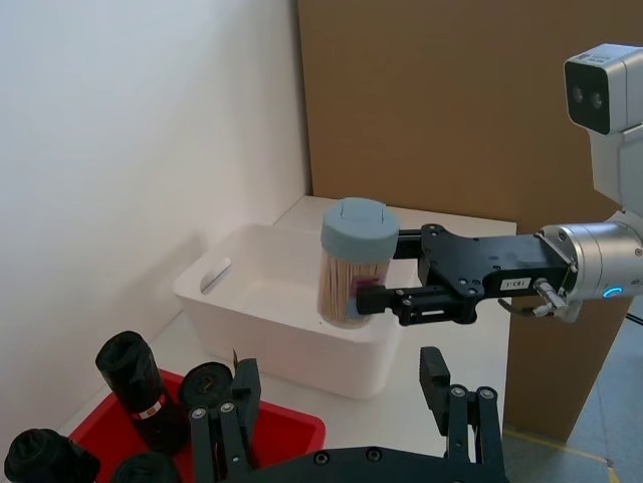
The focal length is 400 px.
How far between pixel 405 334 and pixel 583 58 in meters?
0.42

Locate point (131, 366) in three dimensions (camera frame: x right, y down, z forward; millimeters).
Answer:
(-173, 118, 354)

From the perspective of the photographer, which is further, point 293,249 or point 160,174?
point 293,249

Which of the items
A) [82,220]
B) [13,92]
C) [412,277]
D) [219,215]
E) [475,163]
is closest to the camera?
[13,92]

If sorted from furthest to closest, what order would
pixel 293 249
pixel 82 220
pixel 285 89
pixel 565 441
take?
pixel 565 441 > pixel 285 89 > pixel 293 249 > pixel 82 220

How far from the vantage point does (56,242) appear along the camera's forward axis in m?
0.45

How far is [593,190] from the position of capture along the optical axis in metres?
0.73

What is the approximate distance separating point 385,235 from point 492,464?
0.13m

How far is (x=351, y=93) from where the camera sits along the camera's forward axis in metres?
0.82

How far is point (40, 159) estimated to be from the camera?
1.368ft

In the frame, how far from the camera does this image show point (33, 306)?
1.421ft

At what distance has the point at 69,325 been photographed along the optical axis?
47.7cm

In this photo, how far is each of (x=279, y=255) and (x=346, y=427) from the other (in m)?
0.29

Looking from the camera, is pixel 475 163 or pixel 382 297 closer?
pixel 382 297

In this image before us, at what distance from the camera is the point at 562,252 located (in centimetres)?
28.1

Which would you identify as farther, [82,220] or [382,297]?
[82,220]

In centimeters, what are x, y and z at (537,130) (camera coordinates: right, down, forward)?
(39.0, -19.3, 71.8)

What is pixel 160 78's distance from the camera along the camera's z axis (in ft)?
1.78

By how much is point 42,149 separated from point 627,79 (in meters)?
0.51

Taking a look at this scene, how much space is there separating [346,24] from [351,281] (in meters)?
0.67

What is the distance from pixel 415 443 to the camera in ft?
1.43

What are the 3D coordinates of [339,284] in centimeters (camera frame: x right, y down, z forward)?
(1.0, 3.2, 26.4)

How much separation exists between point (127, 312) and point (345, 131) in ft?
1.84
